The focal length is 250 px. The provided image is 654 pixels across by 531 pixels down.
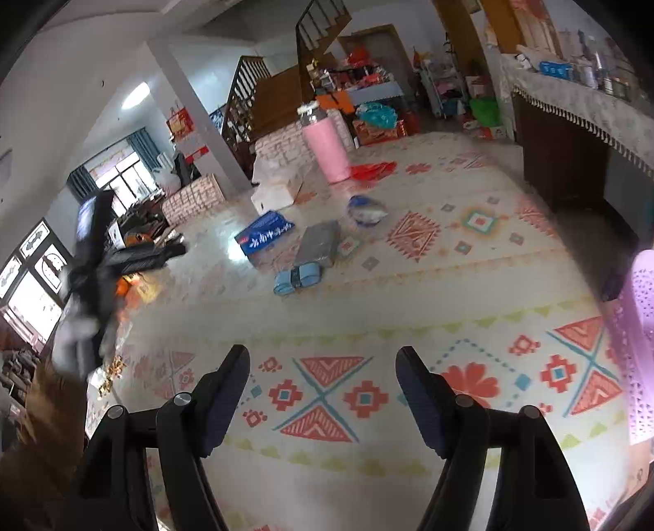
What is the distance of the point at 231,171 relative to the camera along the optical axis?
2851 mm

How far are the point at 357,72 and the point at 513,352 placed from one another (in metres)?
3.395

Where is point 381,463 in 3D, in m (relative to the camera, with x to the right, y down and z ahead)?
(0.041, 0.145, 0.140)

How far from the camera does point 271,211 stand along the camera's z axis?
478 millimetres

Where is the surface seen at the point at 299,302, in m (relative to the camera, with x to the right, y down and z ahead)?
(-0.034, 0.045, 0.306)

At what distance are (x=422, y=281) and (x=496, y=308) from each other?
0.085 meters

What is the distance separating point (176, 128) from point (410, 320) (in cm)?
323.1

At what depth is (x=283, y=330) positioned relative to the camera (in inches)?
11.09

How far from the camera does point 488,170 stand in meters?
0.358

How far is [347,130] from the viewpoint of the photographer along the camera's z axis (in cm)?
91.4

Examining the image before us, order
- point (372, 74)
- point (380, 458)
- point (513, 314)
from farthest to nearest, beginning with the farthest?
1. point (372, 74)
2. point (513, 314)
3. point (380, 458)

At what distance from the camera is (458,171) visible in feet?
1.281

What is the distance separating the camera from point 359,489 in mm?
129

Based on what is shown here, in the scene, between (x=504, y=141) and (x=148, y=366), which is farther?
(x=504, y=141)

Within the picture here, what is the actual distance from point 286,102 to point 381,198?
384.1 centimetres

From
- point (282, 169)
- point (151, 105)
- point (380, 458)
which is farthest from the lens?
point (151, 105)

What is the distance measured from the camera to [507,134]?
2.004 meters

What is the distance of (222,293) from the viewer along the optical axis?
400 mm

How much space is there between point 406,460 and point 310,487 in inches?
3.11

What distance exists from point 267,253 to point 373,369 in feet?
0.949

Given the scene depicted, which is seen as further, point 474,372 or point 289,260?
point 289,260

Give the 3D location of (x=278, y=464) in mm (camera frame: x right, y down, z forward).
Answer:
(-41, 170, 164)

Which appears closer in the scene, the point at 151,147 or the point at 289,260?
the point at 289,260
